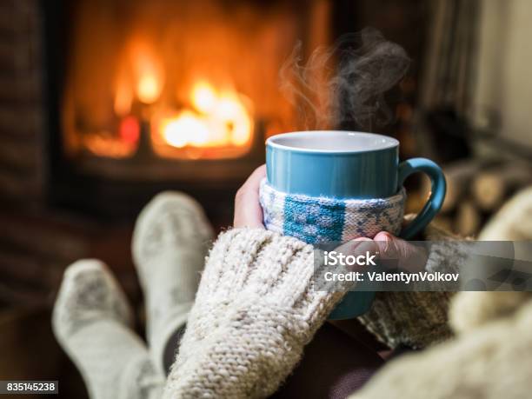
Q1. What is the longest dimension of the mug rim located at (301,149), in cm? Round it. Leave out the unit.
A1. 9

